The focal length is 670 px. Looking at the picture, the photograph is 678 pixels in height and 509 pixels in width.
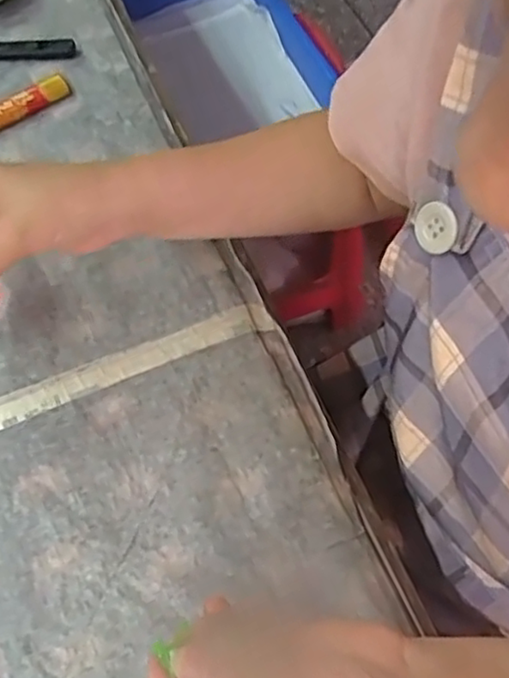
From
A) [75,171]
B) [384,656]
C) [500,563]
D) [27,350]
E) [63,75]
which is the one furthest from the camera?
[63,75]

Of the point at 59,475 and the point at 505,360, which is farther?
the point at 59,475

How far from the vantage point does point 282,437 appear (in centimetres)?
39.7

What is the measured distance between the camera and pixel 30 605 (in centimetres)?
35.0

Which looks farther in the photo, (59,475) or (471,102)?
(59,475)

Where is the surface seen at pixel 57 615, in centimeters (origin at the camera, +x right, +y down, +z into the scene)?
(-10.4, 14.6, 34.9)

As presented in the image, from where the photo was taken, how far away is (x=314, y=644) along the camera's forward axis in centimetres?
27.5

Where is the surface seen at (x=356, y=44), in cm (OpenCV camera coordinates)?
(23.6, -68.0, 157.2)

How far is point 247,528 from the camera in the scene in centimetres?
37.2

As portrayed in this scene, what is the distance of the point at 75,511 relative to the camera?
0.38 m

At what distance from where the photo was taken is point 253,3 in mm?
978

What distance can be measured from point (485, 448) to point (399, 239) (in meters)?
0.11

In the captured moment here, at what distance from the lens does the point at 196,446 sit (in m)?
0.39

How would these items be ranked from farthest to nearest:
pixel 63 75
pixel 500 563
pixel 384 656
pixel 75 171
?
pixel 63 75, pixel 75 171, pixel 500 563, pixel 384 656

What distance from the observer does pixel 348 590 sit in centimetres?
34.9

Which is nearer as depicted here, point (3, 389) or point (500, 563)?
point (500, 563)

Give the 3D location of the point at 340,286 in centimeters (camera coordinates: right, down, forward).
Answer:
(15.4, -9.4, 120.1)

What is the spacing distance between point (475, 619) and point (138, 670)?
0.744ft

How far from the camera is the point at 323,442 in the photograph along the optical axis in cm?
39.9

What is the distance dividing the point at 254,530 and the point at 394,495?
5.56 inches

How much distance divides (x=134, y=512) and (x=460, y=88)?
270 mm

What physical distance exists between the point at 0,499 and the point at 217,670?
18.4 centimetres

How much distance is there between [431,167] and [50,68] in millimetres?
357
